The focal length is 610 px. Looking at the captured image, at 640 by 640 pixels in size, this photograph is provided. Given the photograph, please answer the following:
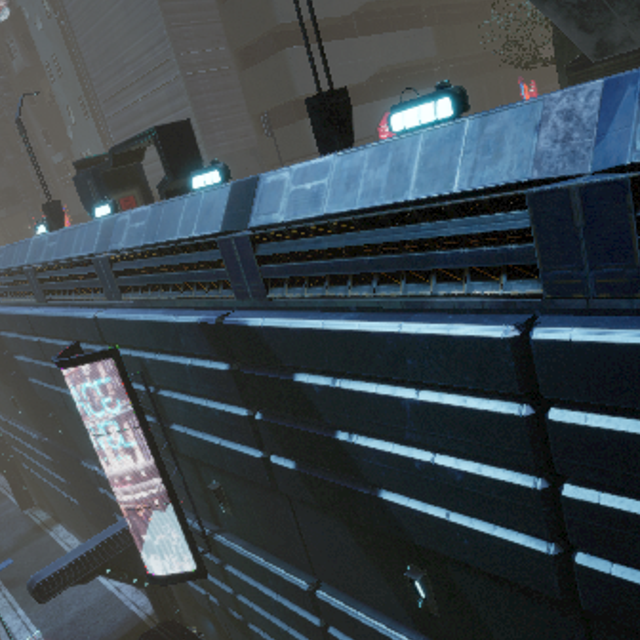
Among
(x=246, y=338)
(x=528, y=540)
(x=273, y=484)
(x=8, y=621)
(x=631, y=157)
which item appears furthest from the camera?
(x=8, y=621)

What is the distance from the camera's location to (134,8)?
2853cm

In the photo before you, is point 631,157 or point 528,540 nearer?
point 631,157

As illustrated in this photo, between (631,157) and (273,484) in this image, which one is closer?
(631,157)

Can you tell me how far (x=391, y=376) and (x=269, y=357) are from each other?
2714 millimetres

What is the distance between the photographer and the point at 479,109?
36508 millimetres

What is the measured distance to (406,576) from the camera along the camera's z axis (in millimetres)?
9660

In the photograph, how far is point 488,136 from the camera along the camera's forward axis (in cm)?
675

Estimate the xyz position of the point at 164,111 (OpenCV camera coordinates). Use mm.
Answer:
(-7584, -10145, 29961)

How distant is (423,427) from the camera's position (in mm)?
7993

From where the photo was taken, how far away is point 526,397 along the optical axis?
687cm

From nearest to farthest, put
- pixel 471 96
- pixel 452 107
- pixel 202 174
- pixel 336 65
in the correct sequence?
pixel 452 107 → pixel 202 174 → pixel 336 65 → pixel 471 96

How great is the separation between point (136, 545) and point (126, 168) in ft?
39.6

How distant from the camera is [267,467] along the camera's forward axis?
11800 mm

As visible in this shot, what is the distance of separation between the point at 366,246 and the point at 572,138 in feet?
10.1

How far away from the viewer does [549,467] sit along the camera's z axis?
23.0 feet

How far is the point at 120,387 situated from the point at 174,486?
10.3 feet

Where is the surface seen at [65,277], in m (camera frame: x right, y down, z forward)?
(-7.40, -1.23, 17.77)

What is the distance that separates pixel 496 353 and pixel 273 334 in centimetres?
409

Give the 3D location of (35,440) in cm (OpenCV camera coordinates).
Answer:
(-1275, 544, 2720)

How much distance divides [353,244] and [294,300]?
1.88m

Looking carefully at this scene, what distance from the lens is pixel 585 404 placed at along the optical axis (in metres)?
6.18

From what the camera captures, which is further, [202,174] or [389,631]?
[202,174]
